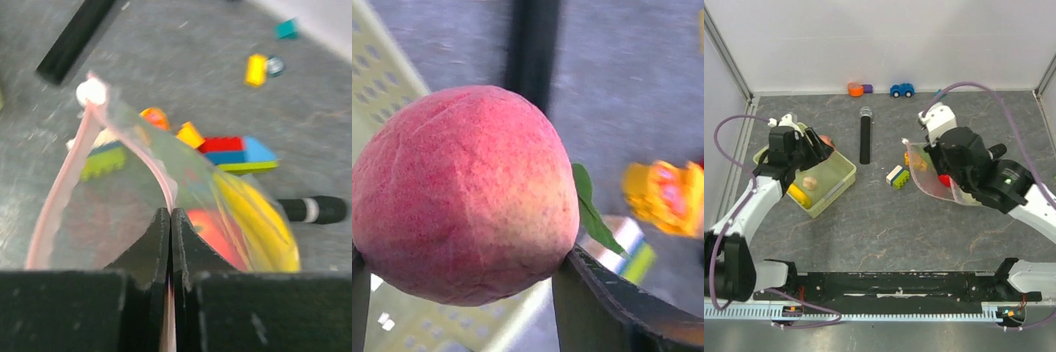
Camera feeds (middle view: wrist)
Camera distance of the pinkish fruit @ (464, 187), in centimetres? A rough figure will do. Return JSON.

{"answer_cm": 10}

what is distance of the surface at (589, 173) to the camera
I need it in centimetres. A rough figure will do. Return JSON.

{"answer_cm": 39}

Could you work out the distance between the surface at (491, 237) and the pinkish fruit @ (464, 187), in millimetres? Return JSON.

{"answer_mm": 15}

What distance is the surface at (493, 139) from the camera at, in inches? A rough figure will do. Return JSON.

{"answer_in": 4}

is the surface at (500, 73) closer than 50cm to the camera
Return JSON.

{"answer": true}

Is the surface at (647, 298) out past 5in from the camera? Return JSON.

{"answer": false}

